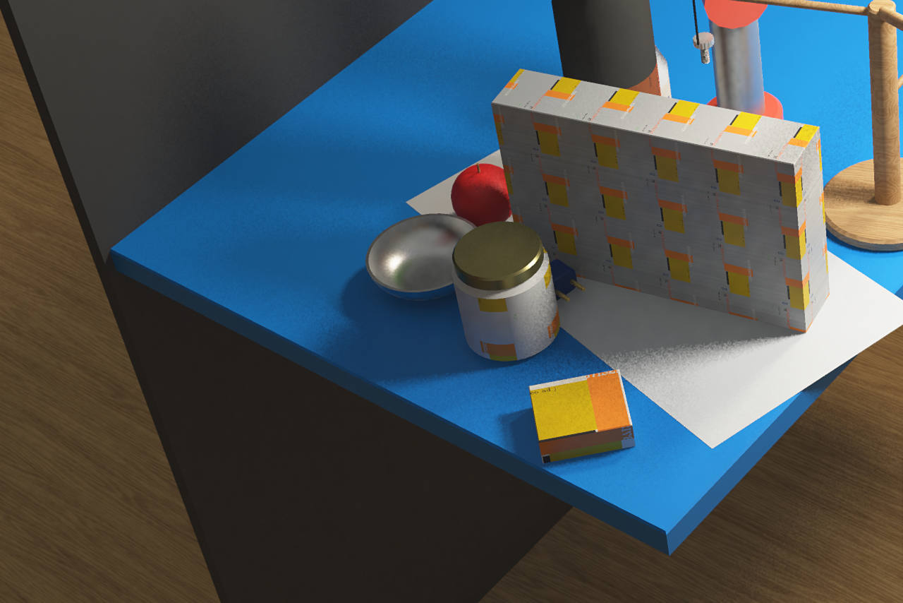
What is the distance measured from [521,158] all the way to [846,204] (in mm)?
315

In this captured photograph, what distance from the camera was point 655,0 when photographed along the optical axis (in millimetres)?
2241

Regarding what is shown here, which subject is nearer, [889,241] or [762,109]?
[889,241]

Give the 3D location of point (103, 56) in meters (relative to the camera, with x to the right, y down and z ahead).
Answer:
(-0.338, -0.238, 1.974)

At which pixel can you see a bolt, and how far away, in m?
(704, 44), 1.873 m

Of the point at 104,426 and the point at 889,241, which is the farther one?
the point at 104,426

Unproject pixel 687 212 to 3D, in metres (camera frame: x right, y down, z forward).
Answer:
(0.207, -0.078, 1.784)

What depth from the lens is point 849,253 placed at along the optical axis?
1877mm

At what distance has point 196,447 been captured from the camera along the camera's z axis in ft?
7.470

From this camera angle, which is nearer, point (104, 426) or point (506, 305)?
point (506, 305)

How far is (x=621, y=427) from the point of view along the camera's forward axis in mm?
1722

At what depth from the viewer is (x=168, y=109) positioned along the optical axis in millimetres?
2064

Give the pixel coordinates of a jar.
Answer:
(505, 291)

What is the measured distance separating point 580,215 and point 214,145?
46.5cm

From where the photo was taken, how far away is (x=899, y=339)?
3088 millimetres

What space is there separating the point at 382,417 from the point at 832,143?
0.755 m

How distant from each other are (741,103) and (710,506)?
45.9 centimetres

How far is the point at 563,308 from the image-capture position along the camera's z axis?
188.6 cm

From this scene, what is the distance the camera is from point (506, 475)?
2.782 metres
